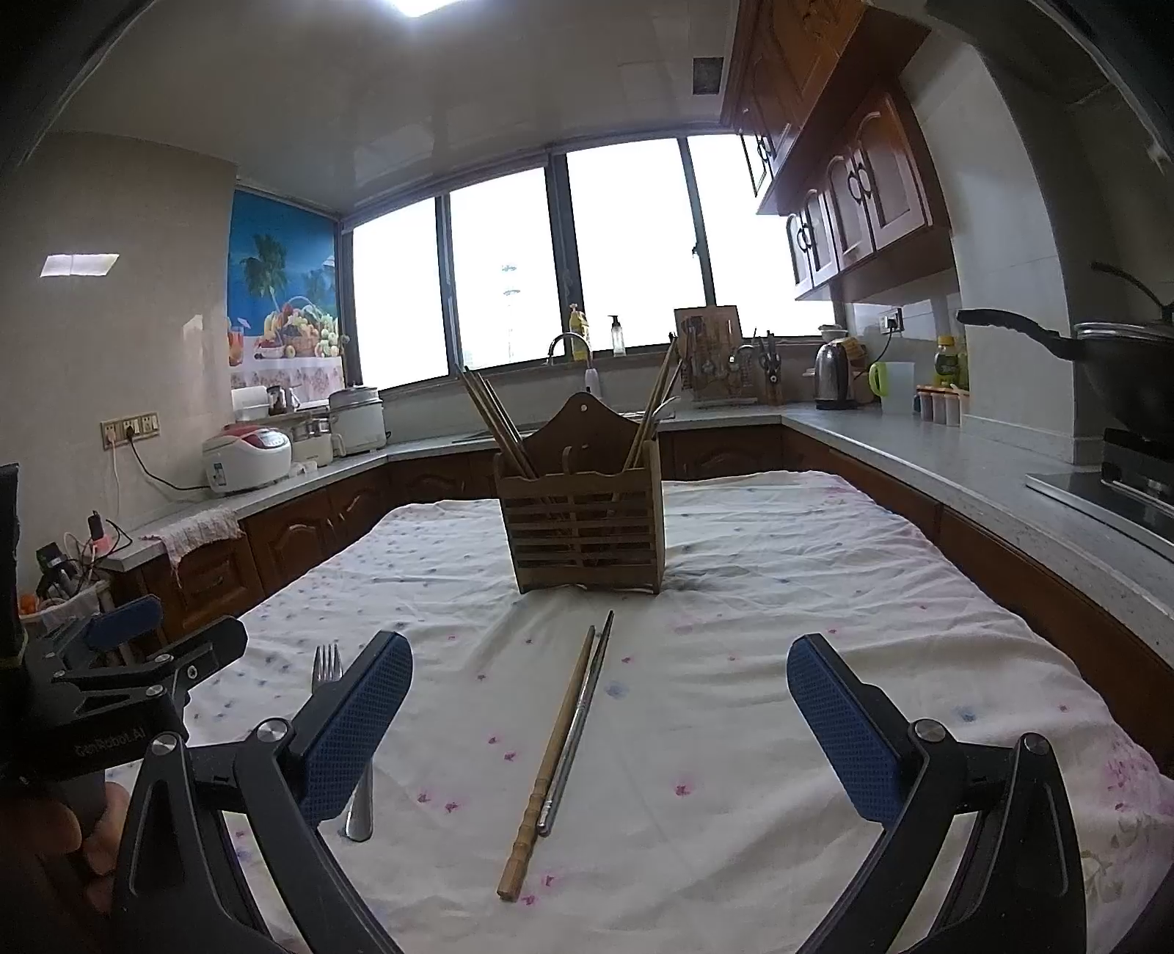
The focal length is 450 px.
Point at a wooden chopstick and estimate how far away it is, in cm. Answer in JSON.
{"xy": [527, 833], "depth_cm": 15.9}
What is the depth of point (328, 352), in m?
1.93
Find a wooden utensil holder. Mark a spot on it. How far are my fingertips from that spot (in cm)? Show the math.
Where the fingertips would meet: at (598, 626), depth ≈ 12.9 cm
Wooden utensil holder: at (593, 531), depth ≈ 38.8 cm
Forward = object depth − fingertip depth = 38.8 − 12.9 = 25.9 cm
Right of the fingertips ≈ -0.2 cm
Down from the fingertips ≈ -1.1 cm
Distance = √(forward² + right² + down²) = √(25.9² + (-0.2)² + (-1.1)²) = 25.9 cm
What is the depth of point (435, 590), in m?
0.44
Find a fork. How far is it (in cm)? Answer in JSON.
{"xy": [328, 664], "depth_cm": 30.6}
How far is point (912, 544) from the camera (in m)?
0.38
